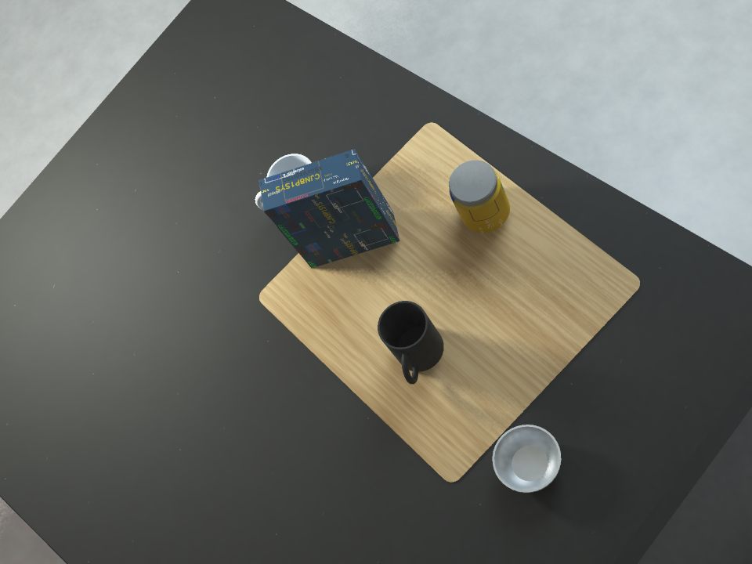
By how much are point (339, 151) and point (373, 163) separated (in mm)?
70

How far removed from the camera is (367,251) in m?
1.938

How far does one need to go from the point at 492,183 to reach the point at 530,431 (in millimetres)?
386

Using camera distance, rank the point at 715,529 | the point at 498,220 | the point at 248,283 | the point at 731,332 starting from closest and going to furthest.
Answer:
1. the point at 715,529
2. the point at 731,332
3. the point at 498,220
4. the point at 248,283

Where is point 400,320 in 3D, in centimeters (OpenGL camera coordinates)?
(3.9, -6.1, -181.8)

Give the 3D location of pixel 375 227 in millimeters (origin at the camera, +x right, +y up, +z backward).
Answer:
(-1, 88, -1871)

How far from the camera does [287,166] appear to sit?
6.445ft

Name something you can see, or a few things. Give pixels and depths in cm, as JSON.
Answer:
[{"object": "box", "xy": [329, 209], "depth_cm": 179.2}, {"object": "mug", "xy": [405, 332], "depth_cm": 185.8}]

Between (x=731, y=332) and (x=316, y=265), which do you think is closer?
(x=731, y=332)

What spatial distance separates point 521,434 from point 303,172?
20.27 inches

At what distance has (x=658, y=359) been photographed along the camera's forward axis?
5.678ft

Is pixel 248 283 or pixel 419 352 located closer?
pixel 419 352

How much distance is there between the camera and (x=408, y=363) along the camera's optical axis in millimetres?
1797

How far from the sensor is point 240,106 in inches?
83.95

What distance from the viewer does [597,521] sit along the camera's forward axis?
166.5cm

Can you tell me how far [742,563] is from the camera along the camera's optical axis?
6.640ft

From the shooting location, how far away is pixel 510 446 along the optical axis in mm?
1731

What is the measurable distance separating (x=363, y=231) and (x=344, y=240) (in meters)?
0.036
